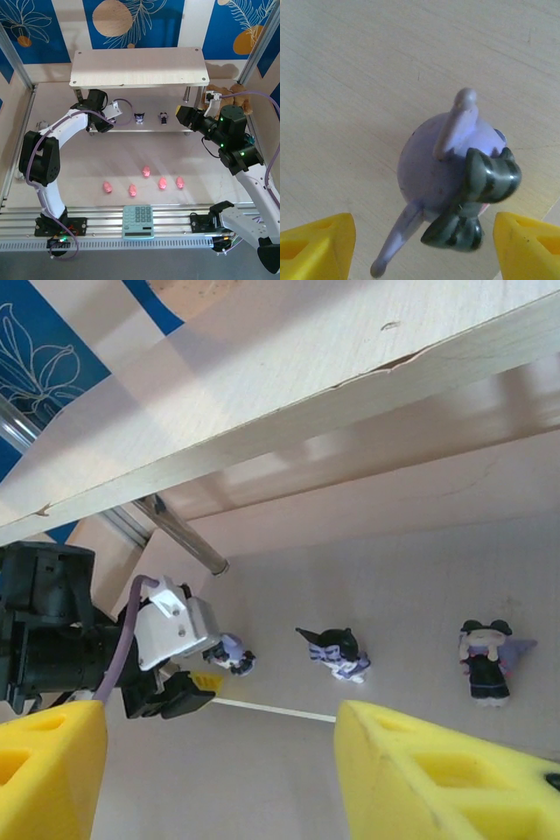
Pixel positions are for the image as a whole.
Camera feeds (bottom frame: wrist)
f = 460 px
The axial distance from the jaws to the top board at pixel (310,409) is 0.09 m.
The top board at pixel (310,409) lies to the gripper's right.
